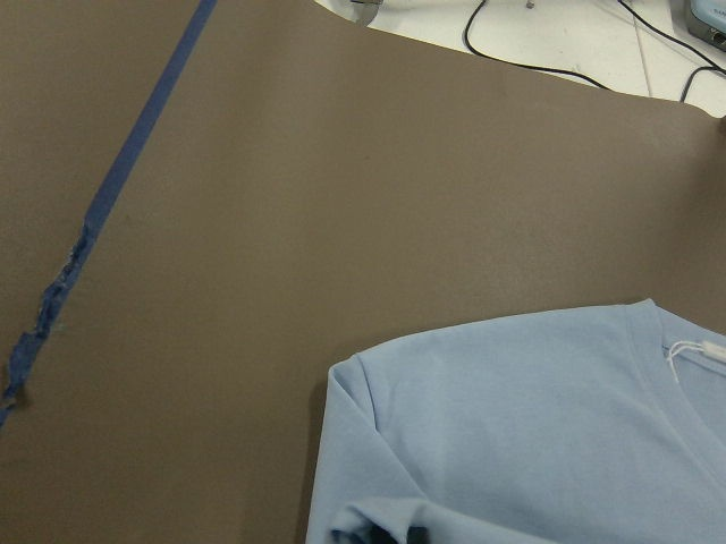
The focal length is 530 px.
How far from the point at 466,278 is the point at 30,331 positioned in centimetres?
20.1

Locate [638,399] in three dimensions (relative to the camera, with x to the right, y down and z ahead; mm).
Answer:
(133, 60, 255)

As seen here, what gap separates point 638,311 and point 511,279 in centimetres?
7.2

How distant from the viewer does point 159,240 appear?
9.90 inches

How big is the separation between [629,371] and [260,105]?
0.804 ft

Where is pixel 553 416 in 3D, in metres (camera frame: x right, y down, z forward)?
(0.087, 0.065, 0.242)

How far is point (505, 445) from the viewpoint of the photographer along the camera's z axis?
231 mm

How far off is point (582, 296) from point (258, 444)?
0.182 m

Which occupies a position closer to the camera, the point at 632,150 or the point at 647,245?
the point at 647,245

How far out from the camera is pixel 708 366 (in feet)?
0.893

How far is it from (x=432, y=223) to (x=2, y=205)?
210 millimetres

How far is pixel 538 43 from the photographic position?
0.575 metres

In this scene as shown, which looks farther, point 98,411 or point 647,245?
point 647,245

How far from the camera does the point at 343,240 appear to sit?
0.271 m

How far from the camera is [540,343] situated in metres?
0.261

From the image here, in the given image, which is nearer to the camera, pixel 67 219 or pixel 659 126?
pixel 67 219

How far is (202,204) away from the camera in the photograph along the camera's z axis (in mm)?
266

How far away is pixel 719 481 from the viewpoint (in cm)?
24.1

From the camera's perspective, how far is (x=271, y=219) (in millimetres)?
269

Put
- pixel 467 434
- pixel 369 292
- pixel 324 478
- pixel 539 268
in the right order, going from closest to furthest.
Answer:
pixel 324 478 < pixel 467 434 < pixel 369 292 < pixel 539 268

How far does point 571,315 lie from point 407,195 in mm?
107

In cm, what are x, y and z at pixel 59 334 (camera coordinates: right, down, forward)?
(-12.7, 2.5, 22.1)

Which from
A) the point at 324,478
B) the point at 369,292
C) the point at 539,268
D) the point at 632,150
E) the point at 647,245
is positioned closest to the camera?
the point at 324,478
